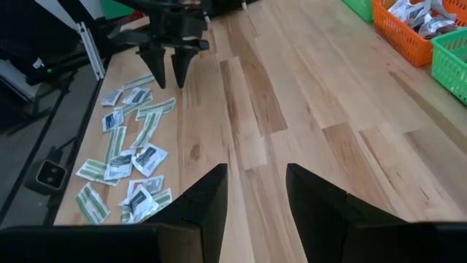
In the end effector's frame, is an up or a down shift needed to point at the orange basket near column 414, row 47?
Up

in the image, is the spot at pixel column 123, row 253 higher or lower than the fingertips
Lower

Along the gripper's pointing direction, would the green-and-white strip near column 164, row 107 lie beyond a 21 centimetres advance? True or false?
True

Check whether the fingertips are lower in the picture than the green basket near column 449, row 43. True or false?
True

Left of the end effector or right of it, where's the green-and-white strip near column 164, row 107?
Left

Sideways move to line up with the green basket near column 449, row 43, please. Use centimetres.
27.2 centimetres right

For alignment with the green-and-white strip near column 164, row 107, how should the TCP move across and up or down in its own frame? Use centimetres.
15.9 centimetres left, then 6.6 centimetres down

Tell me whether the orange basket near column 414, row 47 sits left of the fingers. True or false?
False

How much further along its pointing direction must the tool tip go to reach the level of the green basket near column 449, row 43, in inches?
~9.4 inches

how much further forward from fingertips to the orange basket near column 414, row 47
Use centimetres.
~26.9 centimetres

